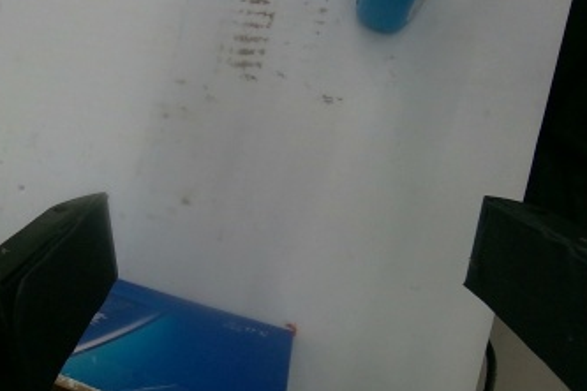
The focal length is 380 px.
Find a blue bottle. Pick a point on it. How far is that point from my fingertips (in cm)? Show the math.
Where the fingertips would meet: at (285, 221), depth ~ 11.4 cm
Blue bottle: at (388, 4), depth ~ 26.9 cm
Ahead = object depth - fingertip depth = 26.9 - 11.4 = 15.5 cm
Right of the fingertips ~ 8.7 cm
Down from the fingertips ~ -14.3 cm
Straight-line distance = sqrt(ahead**2 + right**2 + down**2) = sqrt(15.5**2 + 8.7**2 + (-14.3)**2) = 22.8 cm
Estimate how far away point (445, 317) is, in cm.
29.3
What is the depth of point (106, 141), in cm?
33.5
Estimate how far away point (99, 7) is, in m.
0.342
